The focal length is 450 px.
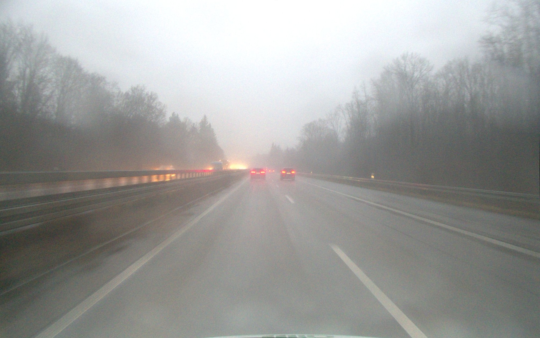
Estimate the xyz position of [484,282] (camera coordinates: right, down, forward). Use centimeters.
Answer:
(287, 151, 622)

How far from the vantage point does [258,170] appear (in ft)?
182

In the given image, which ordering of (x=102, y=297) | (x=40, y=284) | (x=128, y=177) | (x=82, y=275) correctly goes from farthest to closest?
1. (x=128, y=177)
2. (x=82, y=275)
3. (x=40, y=284)
4. (x=102, y=297)

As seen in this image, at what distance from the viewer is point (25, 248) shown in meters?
7.21

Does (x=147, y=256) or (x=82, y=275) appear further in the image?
(x=147, y=256)

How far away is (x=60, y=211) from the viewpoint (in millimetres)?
8797

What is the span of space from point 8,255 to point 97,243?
1477 mm

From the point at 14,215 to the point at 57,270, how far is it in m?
1.34

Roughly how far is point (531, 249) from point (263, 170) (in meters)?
47.0

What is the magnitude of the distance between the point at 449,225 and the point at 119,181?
956cm

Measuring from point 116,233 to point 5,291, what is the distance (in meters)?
4.05

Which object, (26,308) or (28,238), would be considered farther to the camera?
(28,238)

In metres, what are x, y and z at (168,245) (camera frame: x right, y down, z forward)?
(-2.14, 1.52, 9.17)

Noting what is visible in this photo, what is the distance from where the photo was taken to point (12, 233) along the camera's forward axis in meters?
7.59

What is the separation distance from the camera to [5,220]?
21.8 ft

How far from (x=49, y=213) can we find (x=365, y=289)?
5.91 m

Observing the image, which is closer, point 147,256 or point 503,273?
point 503,273

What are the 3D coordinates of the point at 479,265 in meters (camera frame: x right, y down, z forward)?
(3.39, 1.55, 7.51)

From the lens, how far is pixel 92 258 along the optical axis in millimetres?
7358

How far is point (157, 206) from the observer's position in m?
15.2

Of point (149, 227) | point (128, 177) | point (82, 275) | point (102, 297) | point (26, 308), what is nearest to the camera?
point (26, 308)

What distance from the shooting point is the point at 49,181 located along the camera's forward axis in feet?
27.5

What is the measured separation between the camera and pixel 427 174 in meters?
40.5
